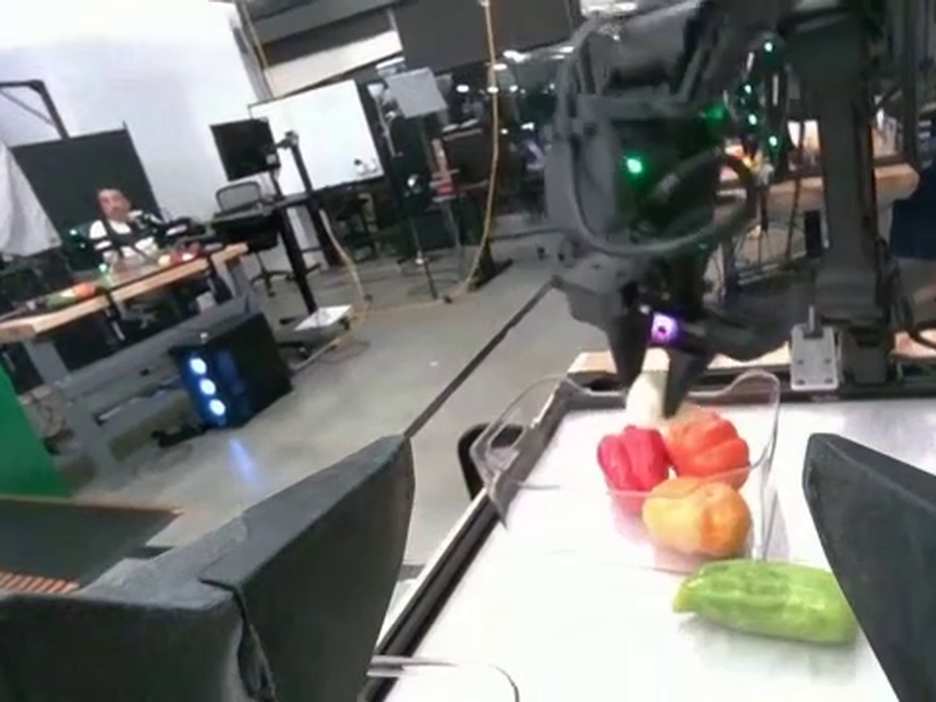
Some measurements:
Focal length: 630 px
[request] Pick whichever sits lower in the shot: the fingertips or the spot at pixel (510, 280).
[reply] The fingertips are lower in the shot.
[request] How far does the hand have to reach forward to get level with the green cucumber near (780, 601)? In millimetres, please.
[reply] Something like 247 mm.
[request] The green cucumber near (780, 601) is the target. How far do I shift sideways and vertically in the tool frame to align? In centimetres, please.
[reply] It's 14.5 cm right and 24.6 cm down in the gripper's frame.
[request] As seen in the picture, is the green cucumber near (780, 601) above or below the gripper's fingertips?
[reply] In the picture, the green cucumber near (780, 601) is below the gripper's fingertips.
